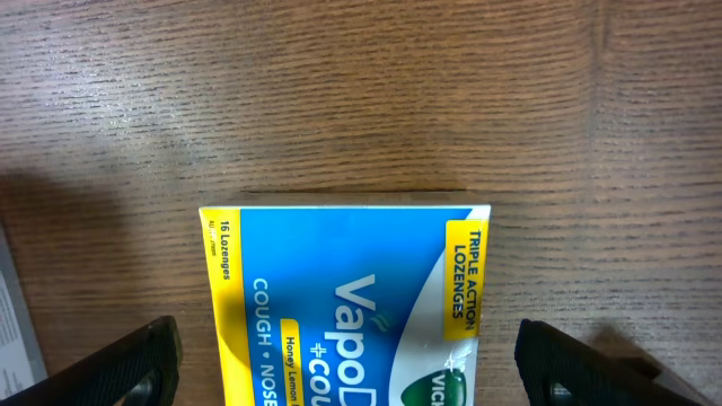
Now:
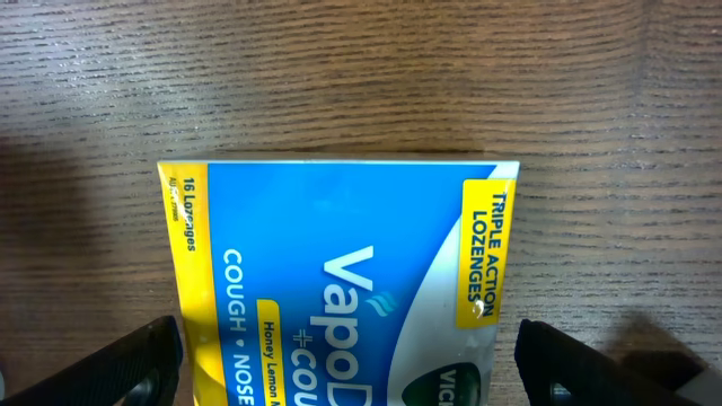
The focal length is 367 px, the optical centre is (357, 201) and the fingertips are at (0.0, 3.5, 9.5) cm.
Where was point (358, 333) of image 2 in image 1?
[364, 345]
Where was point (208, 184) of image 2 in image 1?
[240, 225]
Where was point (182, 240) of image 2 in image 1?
[219, 271]
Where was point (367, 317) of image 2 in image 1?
[371, 332]
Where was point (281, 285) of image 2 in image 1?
[300, 307]
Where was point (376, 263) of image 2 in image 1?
[377, 288]
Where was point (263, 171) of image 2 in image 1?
[285, 216]
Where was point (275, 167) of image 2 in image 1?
[295, 212]
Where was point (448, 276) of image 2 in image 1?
[436, 298]
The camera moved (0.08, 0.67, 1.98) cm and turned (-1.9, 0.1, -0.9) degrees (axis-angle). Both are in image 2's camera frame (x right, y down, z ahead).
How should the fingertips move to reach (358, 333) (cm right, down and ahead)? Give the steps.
Same point in image 1: (364, 345)
Lens distortion: small
Without the rotation = (364, 345) rotated by (1.9, -0.1, 0.9) degrees = (361, 331)
Parallax in x = 361 - 358 = 3 px, too small to triangulate
Estimated depth: about 8.5 cm
Right of the camera = (x - centre x) * depth / focal length = (358 - 357) * 8.5 / 367 = 0.0 cm
Down from the camera = (y - centre y) * depth / focal length = (333 - 201) * 8.5 / 367 = 3.1 cm
Offset = (right, down, depth) - fingertips = (0.0, 3.1, 8.5) - (0.0, 3.5, 9.5) = (0.0, -0.4, -1.0) cm
Would the fingertips close on that exact spot? yes
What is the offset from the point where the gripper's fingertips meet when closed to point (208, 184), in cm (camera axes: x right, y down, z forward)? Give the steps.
Same point in image 1: (240, 225)
Lens distortion: small
Without the rotation = (240, 225) rotated by (1.9, -0.1, 0.9) degrees = (239, 211)
Parallax in x = 239 - 208 = 31 px
Pixels from centre = 239 - 357 = -118 px
Depth = (focal length * move right - pixels from centre * move ahead) / parallax = (367 * 0.08 - (-118) * 1.98) / 31 = (29.36 - (-233.64)) / 31 = 263 / 31 = 8.5 cm
Right of the camera = (x - centre x) * depth / focal length = (208 - 357) * 8.5 / 367 = -3.5 cm
Down from the camera = (y - centre y) * depth / focal length = (184 - 201) * 8.5 / 367 = -0.4 cm
Offset = (right, down, depth) - fingertips = (-3.5, -0.4, 8.5) - (0.0, 3.5, 9.5) = (-3.5, -3.9, -1.0) cm
Would the fingertips close on that exact spot? no
